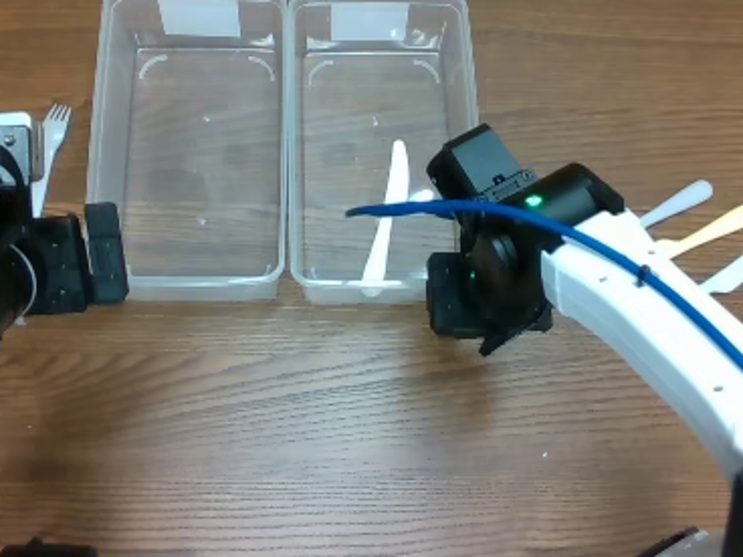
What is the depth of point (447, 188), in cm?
68.3
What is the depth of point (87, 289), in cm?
59.9
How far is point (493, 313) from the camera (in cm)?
71.9
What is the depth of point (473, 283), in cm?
71.2
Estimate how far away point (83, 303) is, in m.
0.60
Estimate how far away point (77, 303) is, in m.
0.60
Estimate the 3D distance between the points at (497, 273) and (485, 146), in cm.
10.6
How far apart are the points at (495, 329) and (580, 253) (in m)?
0.20
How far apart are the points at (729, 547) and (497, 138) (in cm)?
31.1
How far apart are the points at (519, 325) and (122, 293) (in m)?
0.32
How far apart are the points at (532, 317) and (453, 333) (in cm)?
6.7
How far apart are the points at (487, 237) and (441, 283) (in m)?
0.16
